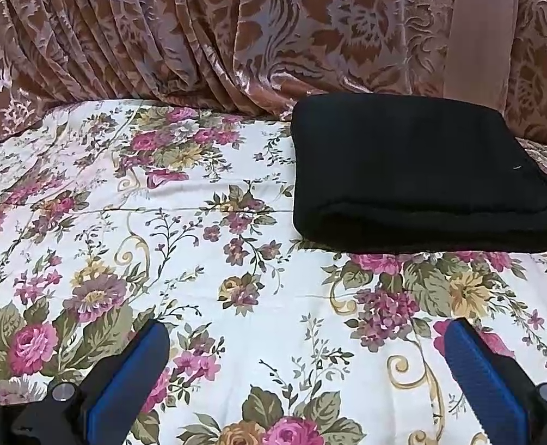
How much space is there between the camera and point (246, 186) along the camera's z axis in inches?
13.87

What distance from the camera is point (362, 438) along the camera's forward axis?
15.8cm

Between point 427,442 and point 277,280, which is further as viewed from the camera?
point 277,280

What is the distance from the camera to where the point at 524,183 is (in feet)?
0.876

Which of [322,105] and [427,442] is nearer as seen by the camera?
[427,442]

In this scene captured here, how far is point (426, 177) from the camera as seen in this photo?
0.267 m

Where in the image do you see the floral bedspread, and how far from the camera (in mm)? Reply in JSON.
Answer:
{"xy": [142, 279], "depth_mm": 269}

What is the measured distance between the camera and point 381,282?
0.831 feet

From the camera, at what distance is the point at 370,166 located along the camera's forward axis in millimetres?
269

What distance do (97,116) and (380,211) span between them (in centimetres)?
52.2

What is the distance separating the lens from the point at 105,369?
0.081m

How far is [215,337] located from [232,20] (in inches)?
16.50

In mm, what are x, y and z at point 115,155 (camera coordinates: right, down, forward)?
(-232, -98, 444)

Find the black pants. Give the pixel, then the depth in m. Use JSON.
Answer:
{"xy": [419, 175], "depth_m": 0.267}

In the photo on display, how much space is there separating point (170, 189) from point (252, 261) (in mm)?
147

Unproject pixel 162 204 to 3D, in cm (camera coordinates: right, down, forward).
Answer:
(-11.9, -1.9, 34.4)

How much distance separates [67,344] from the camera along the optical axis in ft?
0.698

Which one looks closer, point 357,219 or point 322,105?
point 357,219

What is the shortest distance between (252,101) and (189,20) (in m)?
0.167
